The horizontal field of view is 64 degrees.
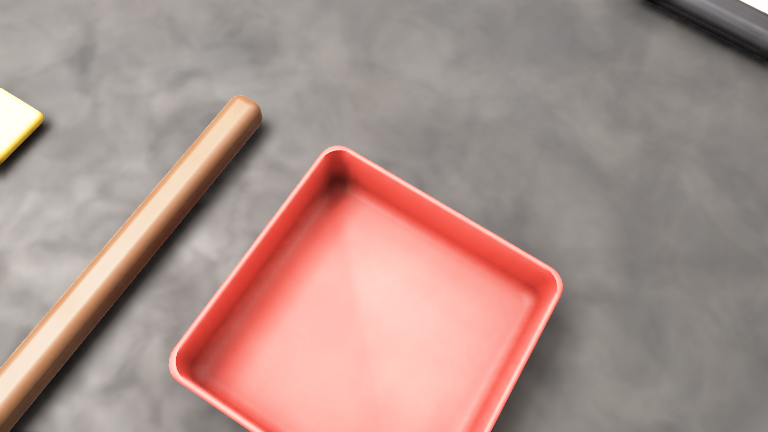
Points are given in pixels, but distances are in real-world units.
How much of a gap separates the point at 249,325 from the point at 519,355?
0.127m

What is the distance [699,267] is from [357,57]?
0.221 metres

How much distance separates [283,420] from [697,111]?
0.289 metres

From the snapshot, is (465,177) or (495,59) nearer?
(465,177)

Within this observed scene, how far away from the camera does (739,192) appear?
344 mm

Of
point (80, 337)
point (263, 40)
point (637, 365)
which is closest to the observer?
point (80, 337)

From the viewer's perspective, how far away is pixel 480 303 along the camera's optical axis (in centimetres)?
30.7

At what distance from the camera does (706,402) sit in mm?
299

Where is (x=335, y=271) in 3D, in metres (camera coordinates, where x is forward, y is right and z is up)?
(0.308, -0.024, -0.028)

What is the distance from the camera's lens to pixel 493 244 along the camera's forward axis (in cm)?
29.0

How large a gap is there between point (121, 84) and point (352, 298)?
6.98 inches

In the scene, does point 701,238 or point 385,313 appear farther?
point 701,238

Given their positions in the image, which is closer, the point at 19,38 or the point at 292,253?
the point at 292,253

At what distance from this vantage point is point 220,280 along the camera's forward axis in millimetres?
305

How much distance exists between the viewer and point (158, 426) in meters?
0.278

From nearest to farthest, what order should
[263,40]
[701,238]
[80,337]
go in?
[80,337] < [701,238] < [263,40]

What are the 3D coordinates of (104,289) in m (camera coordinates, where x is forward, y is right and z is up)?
(0.283, -0.128, -0.034)

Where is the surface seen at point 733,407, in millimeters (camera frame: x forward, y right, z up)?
(299, 170, -93)

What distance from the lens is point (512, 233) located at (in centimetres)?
32.5

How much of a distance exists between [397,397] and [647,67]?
0.246 metres

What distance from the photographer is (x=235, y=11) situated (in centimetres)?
36.6

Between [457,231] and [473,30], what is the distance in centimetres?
14.1

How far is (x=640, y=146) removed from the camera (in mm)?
350
